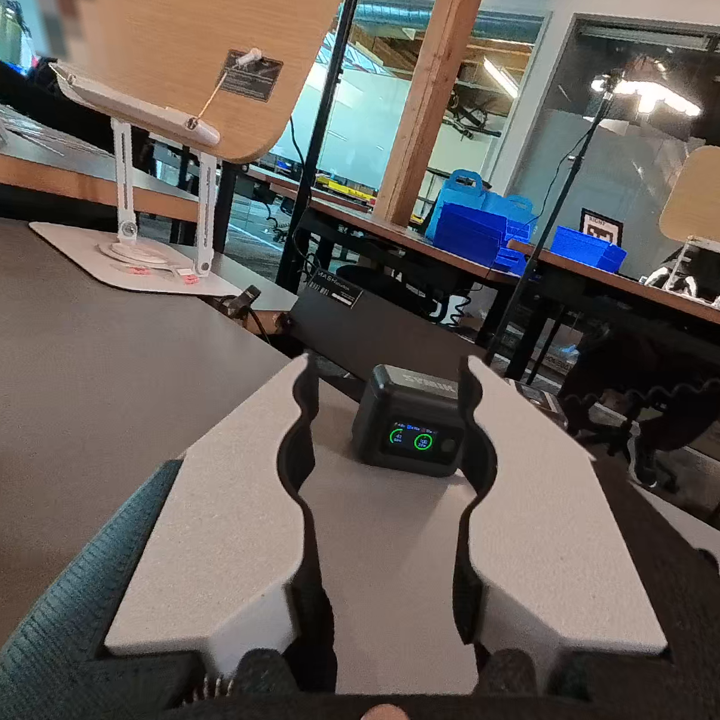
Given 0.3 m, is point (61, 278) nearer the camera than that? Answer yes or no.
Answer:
no
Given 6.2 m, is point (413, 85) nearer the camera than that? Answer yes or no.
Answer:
yes
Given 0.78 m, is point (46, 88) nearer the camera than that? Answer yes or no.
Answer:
no
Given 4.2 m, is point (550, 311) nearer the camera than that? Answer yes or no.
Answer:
yes
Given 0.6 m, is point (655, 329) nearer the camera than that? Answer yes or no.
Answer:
no
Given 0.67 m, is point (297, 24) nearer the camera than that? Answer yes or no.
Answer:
yes
